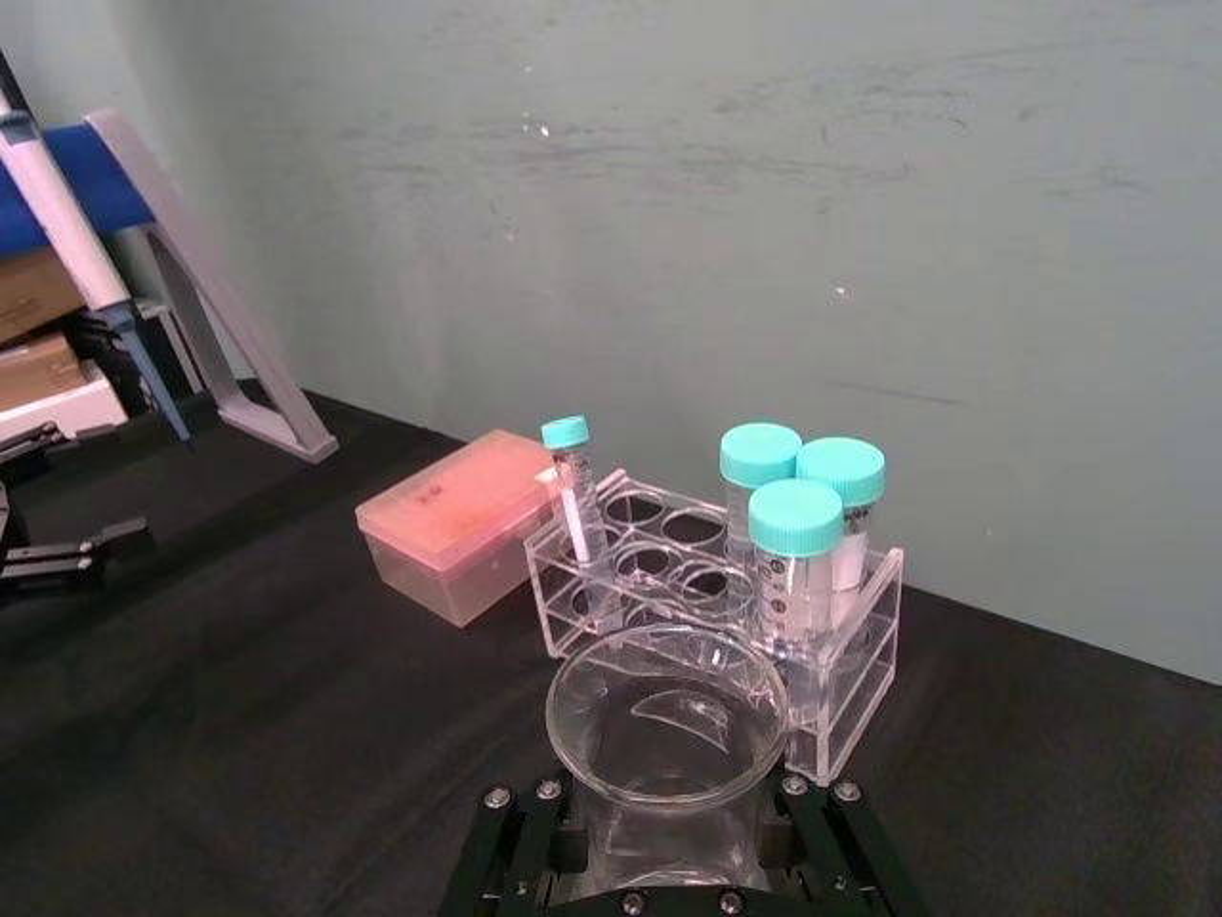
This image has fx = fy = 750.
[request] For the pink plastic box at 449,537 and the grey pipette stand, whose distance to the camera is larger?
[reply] The grey pipette stand
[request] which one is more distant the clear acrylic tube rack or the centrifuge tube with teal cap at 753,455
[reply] The clear acrylic tube rack
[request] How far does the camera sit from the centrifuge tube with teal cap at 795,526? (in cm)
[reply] 26.5 cm
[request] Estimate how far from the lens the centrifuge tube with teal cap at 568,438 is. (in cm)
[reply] 34.7 cm
